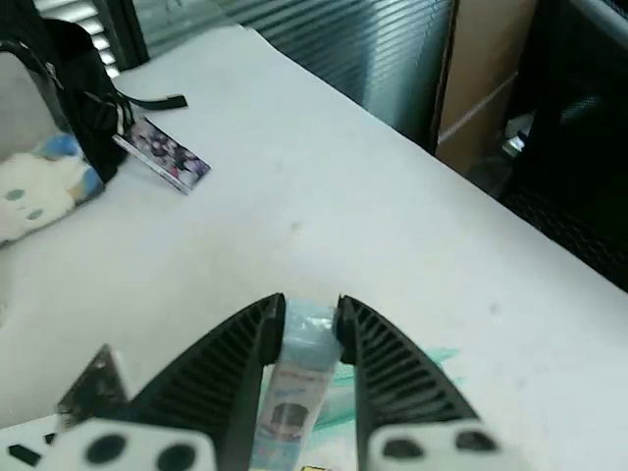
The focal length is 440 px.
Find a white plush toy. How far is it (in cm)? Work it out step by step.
Location: (33, 191)
Opposite edges: (21, 153), (54, 221)
Apparent size = √((54 - 21)² + (221 - 153)²) = 76 px
Real size ≈ 8.1 cm
Distance from the camera = focal length · real size / apparent size = 440 · 8.1 / 76 = 46.9 cm
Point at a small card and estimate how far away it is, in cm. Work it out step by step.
Location: (162, 153)
Opposite edges: (129, 128), (198, 181)
Apparent size = √((198 - 129)² + (181 - 128)²) = 87 px
Real size ≈ 9.7 cm
Distance from the camera = focal length · real size / apparent size = 440 · 9.7 / 87 = 49.1 cm
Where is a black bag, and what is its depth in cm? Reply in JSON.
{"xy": [69, 70], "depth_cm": 43.1}
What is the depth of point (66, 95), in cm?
42.9
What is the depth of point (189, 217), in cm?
50.1
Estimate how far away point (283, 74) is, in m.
0.659
